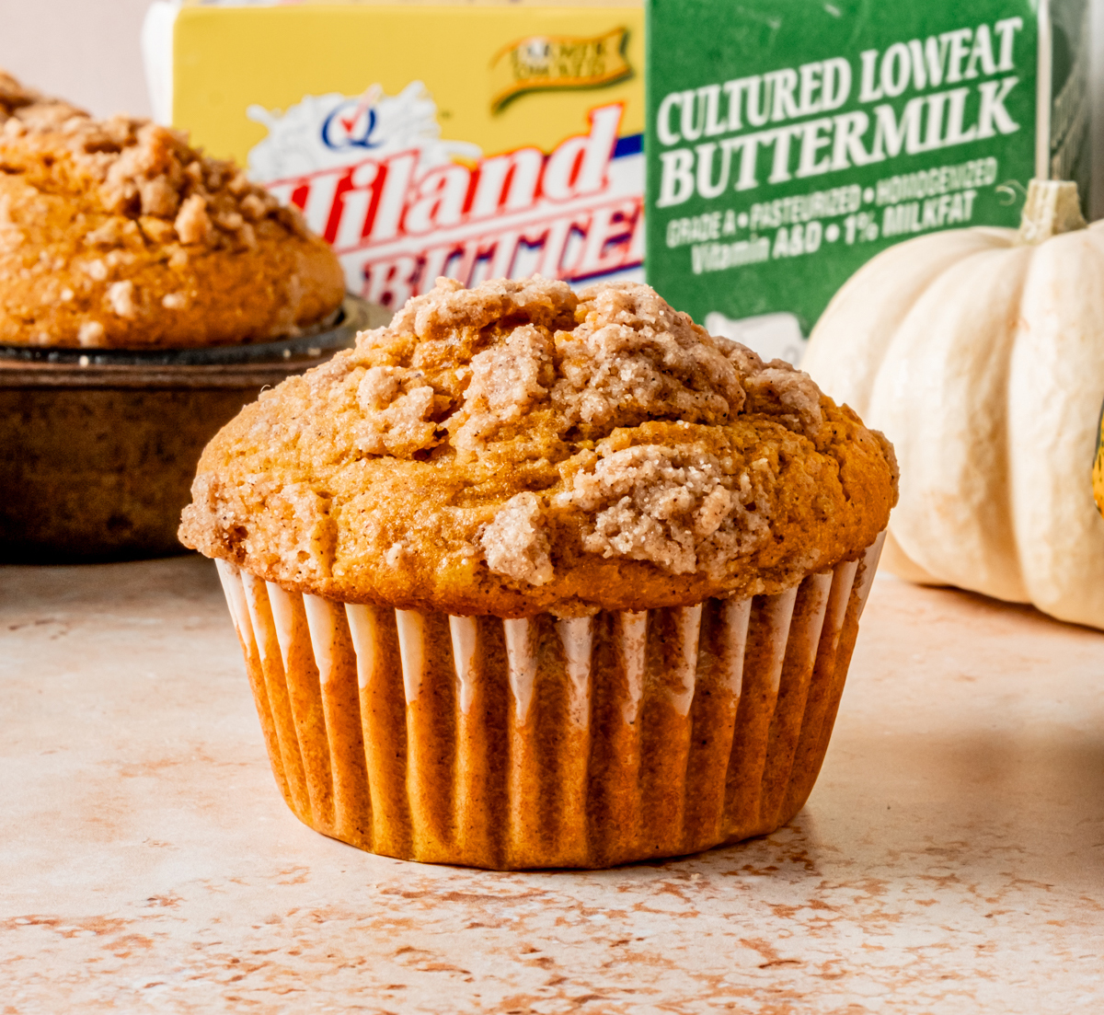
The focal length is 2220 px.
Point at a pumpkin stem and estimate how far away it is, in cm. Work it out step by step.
Pixel: (1050, 210)
Opposite edges: (1019, 242), (1075, 183)
Size in the image = √((1075 − 1019)² + (242 − 183)²) = 81 px
Physical size ≈ 1.3 cm
Distance = focal length × physical size / size in the image = 2220 × 1.3 / 81 = 35.6 cm
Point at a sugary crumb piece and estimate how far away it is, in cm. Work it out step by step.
Pixel: (667, 508)
Opposite edges: (558, 495), (766, 525)
Size in the image = √((766 − 558)² + (525 − 495)²) = 210 px
Physical size ≈ 2.3 cm
Distance = focal length × physical size / size in the image = 2220 × 2.3 / 210 = 24.3 cm
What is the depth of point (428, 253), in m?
0.477
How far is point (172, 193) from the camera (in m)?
0.383
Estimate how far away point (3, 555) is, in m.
0.394
